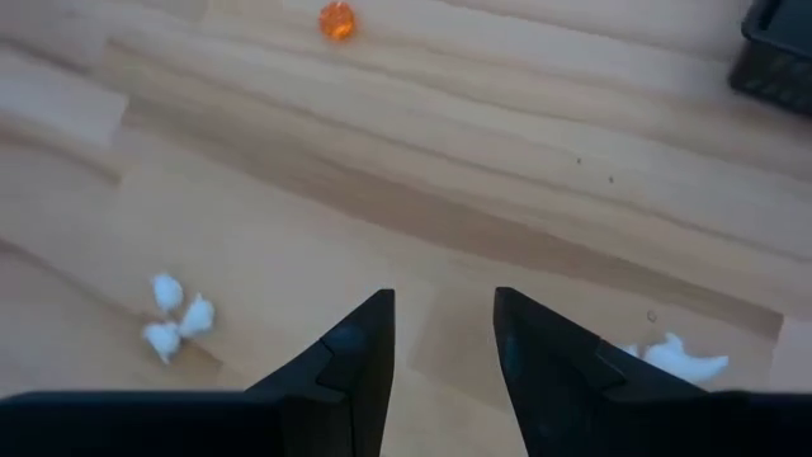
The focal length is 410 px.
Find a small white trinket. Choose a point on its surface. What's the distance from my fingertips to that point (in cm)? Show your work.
Where the fingertips would meet: pixel (449, 301), depth ≈ 10.9 cm
Small white trinket: pixel (198, 319), depth ≈ 24.3 cm
Forward = object depth − fingertip depth = 24.3 − 10.9 = 13.4 cm
Right of the fingertips ≈ -13.6 cm
Down from the fingertips ≈ 3.4 cm
Distance = √(forward² + right² + down²) = √(13.4² + (-13.6)² + 3.4²) = 19.4 cm
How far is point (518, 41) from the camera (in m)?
0.239
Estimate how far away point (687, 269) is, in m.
0.195
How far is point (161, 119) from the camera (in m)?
0.293
